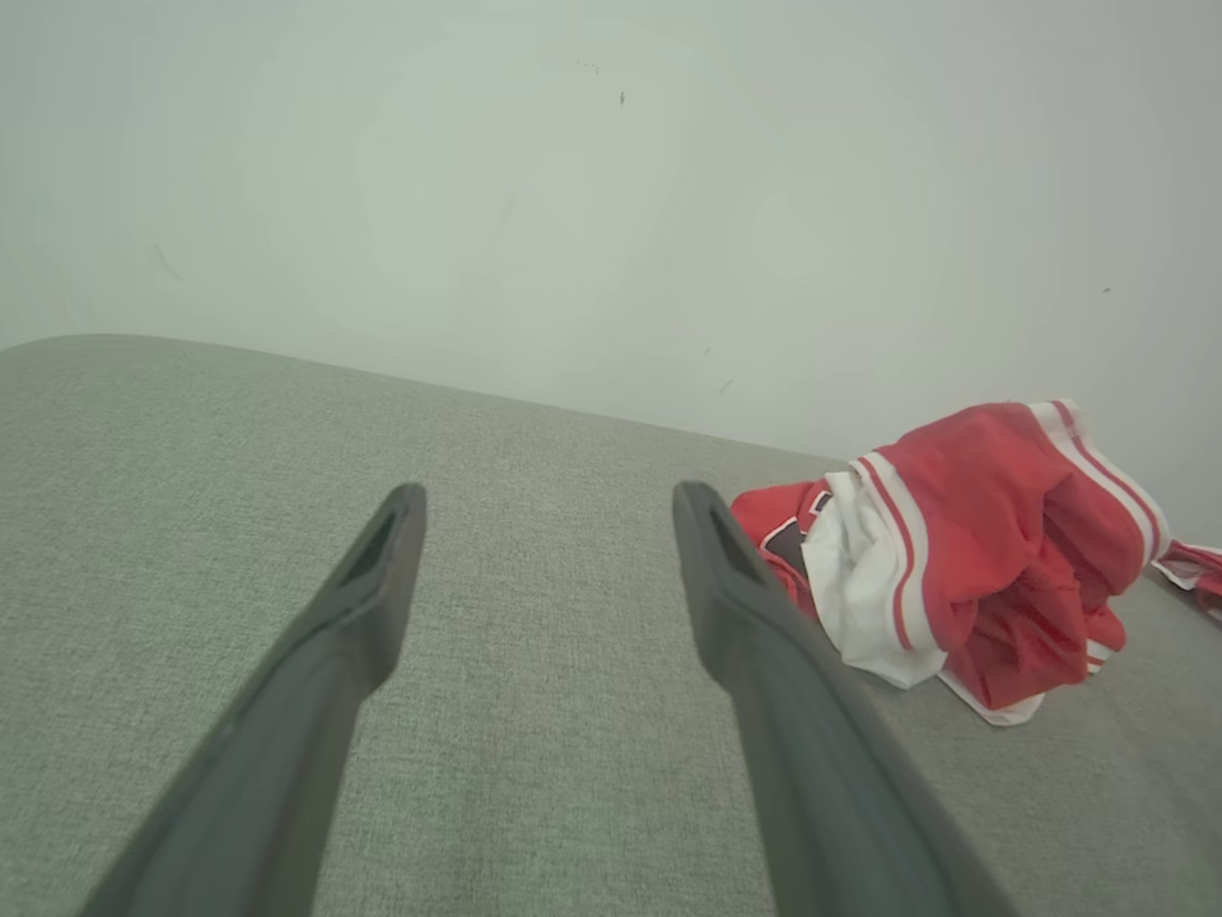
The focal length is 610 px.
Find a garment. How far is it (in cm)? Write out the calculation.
Position in the image: (956, 552)
Edges: (897, 441), (1066, 683)
Span in the image = √((1066 − 897)² + (683 − 441)²) = 295 px
Actual span ≈ 13.0 cm
Distance from the camera = focal length × actual span / span in the image = 610 × 13.0 / 295 = 26.9 cm
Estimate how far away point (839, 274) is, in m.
0.635
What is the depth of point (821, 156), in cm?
58.4
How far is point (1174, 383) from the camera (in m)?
0.701
